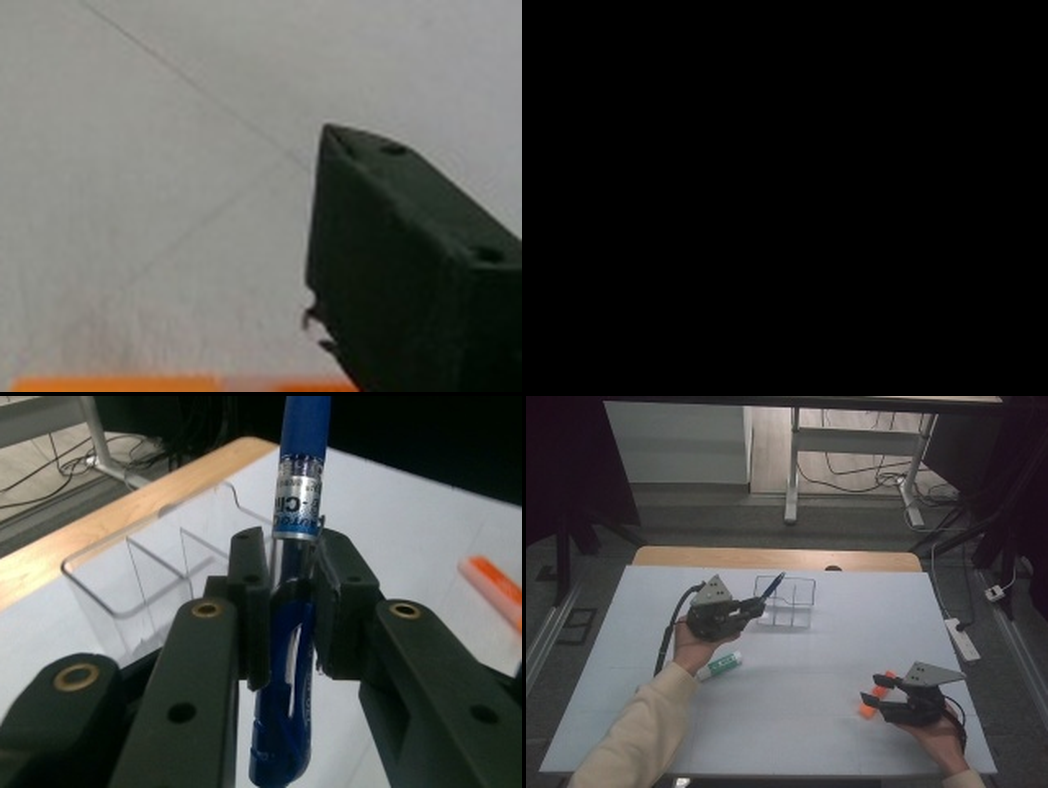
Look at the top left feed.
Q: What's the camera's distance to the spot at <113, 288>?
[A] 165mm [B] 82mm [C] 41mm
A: [A] 165mm
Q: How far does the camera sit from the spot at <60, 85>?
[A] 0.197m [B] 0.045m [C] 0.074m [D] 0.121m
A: [A] 0.197m
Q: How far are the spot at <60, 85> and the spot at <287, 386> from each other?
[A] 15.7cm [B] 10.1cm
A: [B] 10.1cm
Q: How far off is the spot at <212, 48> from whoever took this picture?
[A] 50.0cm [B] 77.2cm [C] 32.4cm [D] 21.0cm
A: [D] 21.0cm
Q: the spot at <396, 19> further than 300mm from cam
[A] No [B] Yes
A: [A] No
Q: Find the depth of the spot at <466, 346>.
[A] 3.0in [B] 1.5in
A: [A] 3.0in
